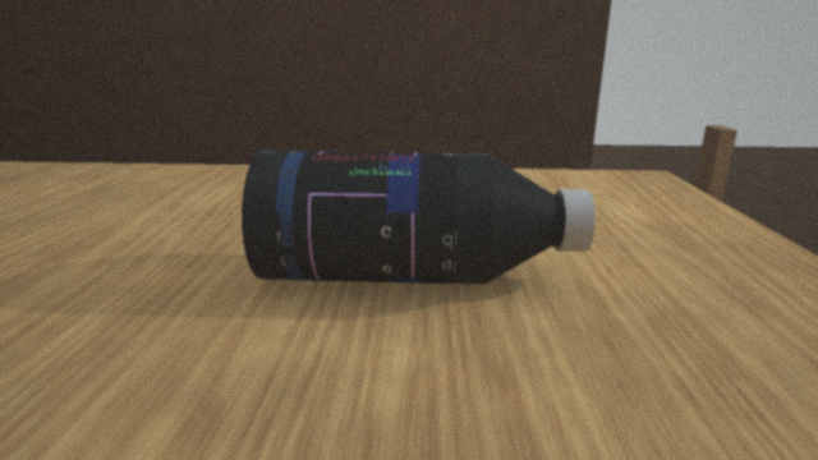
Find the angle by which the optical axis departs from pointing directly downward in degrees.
70

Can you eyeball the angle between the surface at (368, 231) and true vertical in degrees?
7

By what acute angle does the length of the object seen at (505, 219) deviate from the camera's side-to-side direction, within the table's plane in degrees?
3

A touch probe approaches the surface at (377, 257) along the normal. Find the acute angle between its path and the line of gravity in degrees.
74

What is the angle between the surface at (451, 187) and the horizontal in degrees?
46

